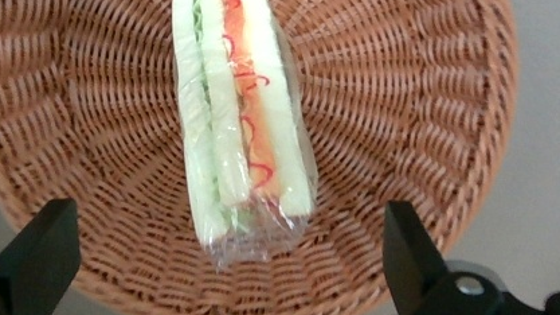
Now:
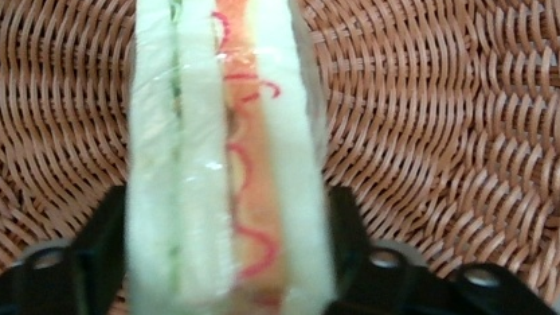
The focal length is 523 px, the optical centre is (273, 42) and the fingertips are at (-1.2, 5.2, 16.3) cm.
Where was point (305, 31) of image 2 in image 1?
[284, 40]
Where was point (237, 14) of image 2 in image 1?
[238, 34]
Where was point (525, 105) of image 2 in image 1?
[452, 74]
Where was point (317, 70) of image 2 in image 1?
[295, 65]
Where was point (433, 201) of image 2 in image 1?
[398, 150]
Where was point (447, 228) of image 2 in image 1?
[409, 168]
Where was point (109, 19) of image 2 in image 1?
[152, 41]
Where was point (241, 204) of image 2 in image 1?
[251, 150]
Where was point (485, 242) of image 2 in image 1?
[433, 174]
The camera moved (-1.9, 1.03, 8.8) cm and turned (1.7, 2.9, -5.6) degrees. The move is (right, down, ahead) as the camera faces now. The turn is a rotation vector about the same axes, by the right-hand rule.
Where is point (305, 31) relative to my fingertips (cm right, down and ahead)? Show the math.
In image 1: (284, 40)
Lens distortion: small
Corrected for the turn = (284, 40) rotated by (-1.7, -2.9, 5.6) degrees = (257, 55)
Disparity in x = 257 - 305 = -48 px
Pixels from centre = 257 - 273 = -16 px
Depth = (focal length * move right - pixels from centre * move ahead) / disparity = (523 * (-1.9) - (-16) * 8.8) / (-48) = (-993.7 - (-140.8)) / (-48) = -852.9 / (-48) = 17.8 cm
Right of the camera = (x - centre x) * depth / focal length = (305 - 273) * 17.8 / 523 = 1.1 cm
Down from the camera = (y - centre y) * depth / focal length = (31 - 42) * 17.8 / 523 = -0.4 cm
From the fingertips = (right, down, depth) - fingertips = (1.1, -0.4, 17.8) - (-1.2, 5.2, 16.3) = (2.3, -5.6, 1.5) cm
If I closed now, would that point be between the fingertips? no
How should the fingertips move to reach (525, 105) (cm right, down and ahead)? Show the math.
In image 1: (452, 74)
Lens distortion: small
Corrected for the turn = (452, 74) rotated by (-1.7, -2.9, 5.6) degrees = (419, 105)
Disparity in x = 419 - 525 = -106 px
Pixels from centre = 419 - 273 = 146 px
Depth = (focal length * move right - pixels from centre * move ahead) / disparity = (523 * (-1.9) - 146 * 8.8) / (-106) = (-993.7 - 1284.8) / (-106) = -2278.5 / (-106) = 21.5 cm
Right of the camera = (x - centre x) * depth / focal length = (525 - 273) * 21.5 / 523 = 10.4 cm
Down from the camera = (y - centre y) * depth / focal length = (105 - 42) * 21.5 / 523 = 2.6 cm
From the fingertips = (right, down, depth) - fingertips = (10.4, 2.6, 21.5) - (-1.2, 5.2, 16.3) = (11.6, -2.6, 5.2) cm
If I closed now, would that point be between the fingertips? no
